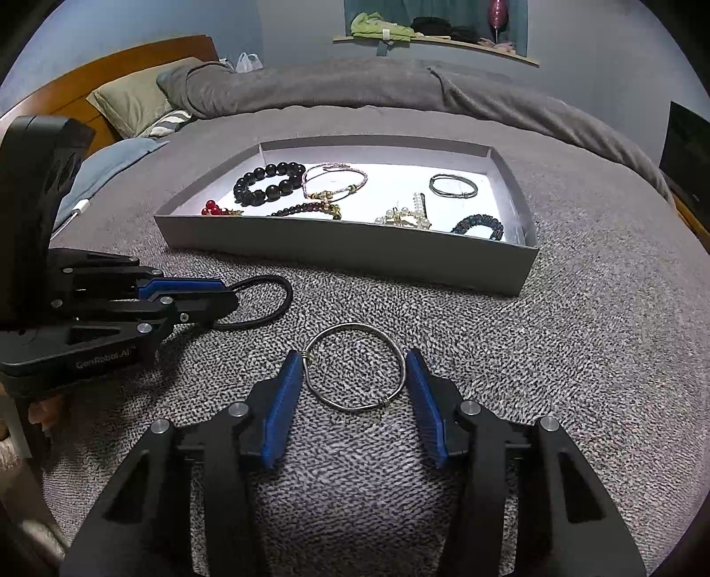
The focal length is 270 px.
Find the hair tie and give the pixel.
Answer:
(288, 295)

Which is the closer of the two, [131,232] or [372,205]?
[372,205]

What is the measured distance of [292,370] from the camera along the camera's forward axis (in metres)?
0.104

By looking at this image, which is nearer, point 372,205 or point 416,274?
point 416,274

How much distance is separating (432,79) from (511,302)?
0.683 m

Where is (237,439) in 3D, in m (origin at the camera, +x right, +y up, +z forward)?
(-0.033, -0.043, 0.066)

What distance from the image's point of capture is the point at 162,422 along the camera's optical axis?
0.064 m

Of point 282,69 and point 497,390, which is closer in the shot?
point 497,390

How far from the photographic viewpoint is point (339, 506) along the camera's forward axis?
0.075 m

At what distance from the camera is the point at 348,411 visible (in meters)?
0.104

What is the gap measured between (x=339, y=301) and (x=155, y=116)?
4.007 feet

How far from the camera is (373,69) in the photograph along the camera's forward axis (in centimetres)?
59.5

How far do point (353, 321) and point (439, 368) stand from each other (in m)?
0.049

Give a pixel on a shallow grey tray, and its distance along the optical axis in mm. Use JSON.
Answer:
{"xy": [346, 249], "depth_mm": 154}

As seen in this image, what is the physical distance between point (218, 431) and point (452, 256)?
0.427 ft

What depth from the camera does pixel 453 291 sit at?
0.146m

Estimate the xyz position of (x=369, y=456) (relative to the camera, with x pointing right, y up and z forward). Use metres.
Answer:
(0.007, -0.062, 0.089)

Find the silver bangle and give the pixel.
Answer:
(355,325)

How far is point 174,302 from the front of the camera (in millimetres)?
124

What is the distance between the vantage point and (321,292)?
0.154m
